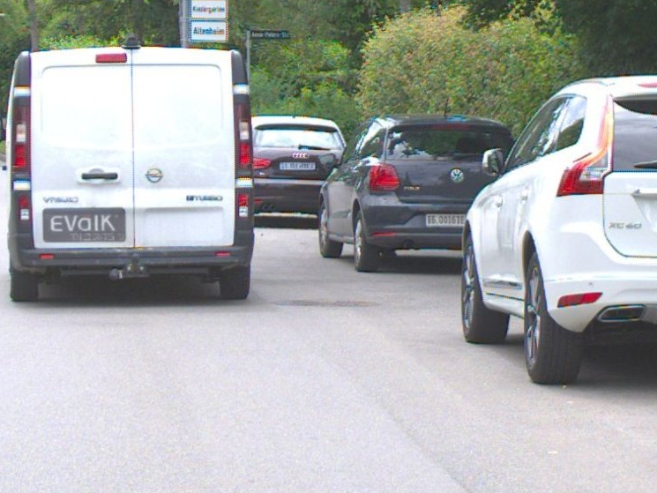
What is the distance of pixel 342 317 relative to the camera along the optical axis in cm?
2122

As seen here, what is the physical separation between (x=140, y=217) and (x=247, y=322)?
1.48 meters

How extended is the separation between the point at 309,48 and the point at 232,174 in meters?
56.5

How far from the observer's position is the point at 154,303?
74.5 feet

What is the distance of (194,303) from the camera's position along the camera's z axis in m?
22.6

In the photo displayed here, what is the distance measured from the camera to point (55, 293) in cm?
2254

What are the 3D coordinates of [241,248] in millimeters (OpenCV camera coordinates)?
(-636, 10, 21993)

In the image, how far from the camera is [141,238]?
71.6 feet

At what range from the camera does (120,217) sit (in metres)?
21.8

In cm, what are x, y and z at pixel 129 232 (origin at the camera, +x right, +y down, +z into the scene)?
(-144, -10, 2188)

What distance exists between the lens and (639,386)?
644 inches

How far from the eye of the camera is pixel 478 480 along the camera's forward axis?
12.4 m

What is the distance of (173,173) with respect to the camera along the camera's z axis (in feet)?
71.9

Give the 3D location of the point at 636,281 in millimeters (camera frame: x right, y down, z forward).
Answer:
(1587, 182, 15674)
